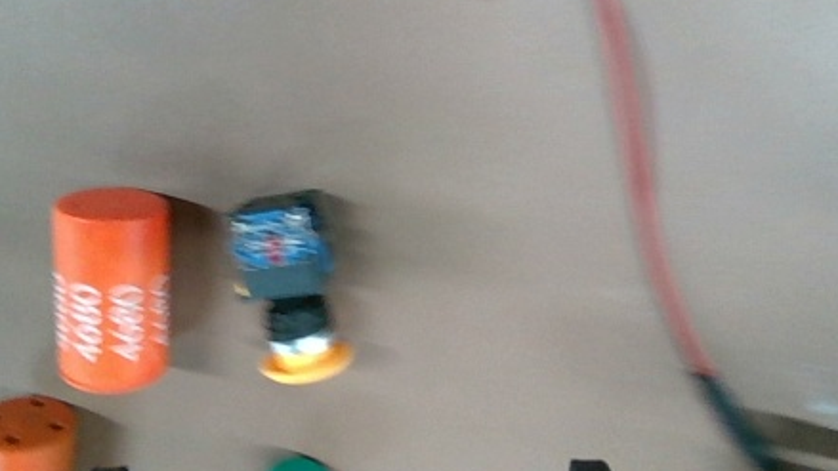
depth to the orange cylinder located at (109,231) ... 30 centimeters
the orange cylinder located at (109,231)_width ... 5 centimeters
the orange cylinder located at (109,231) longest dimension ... 9 centimeters
